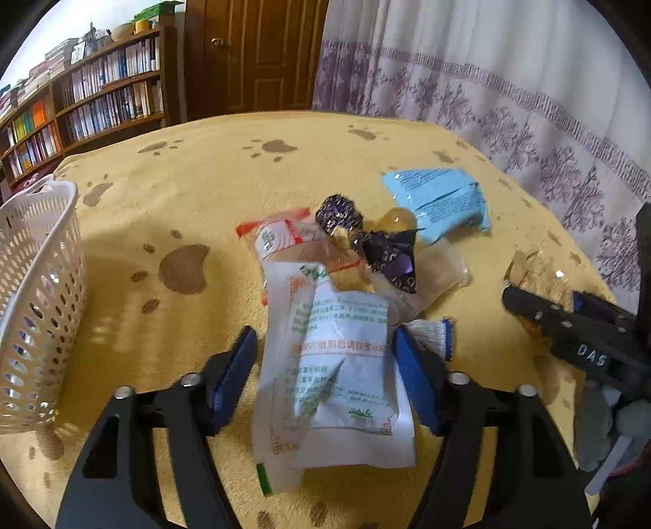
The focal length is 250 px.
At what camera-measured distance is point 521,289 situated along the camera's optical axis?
14.0 cm

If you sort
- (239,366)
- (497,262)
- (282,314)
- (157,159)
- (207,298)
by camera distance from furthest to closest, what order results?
1. (157,159)
2. (497,262)
3. (207,298)
4. (282,314)
5. (239,366)

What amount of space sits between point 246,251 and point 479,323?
6.79 inches

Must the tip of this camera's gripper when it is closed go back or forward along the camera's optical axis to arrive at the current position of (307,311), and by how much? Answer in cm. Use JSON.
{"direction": "back", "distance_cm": 2.0}

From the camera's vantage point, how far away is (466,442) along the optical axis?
45 millimetres

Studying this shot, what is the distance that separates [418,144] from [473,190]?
211mm

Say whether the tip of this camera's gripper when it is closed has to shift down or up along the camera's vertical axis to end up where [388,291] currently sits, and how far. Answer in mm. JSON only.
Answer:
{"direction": "up", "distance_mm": 21}

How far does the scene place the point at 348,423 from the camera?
0.285 ft

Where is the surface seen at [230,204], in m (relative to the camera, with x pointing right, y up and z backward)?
(-0.077, 0.052, -0.196)

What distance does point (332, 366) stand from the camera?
0.096 metres

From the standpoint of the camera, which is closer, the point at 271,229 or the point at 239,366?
the point at 239,366

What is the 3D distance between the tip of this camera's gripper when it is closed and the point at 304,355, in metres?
0.030

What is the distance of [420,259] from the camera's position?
0.154 meters

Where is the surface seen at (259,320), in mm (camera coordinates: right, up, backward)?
(-36, -30, -135)

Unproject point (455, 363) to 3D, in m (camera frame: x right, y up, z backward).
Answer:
(0.082, -0.060, -0.130)

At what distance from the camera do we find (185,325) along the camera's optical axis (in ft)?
0.409

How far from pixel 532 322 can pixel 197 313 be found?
0.227 meters

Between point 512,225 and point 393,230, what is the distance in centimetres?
22.7

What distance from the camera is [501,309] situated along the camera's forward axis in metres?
0.161

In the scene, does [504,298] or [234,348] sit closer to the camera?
[234,348]

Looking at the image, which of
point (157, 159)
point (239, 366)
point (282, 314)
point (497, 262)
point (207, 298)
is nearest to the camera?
point (239, 366)

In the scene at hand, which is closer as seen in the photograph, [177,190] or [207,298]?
[207,298]

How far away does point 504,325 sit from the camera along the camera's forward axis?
0.152 metres

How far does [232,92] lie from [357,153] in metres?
1.396

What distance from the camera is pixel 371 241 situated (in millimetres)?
130

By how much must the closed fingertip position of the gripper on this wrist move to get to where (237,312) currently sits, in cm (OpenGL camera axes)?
(-4.9, 0.8, -0.6)

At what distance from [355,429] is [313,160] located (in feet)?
0.841
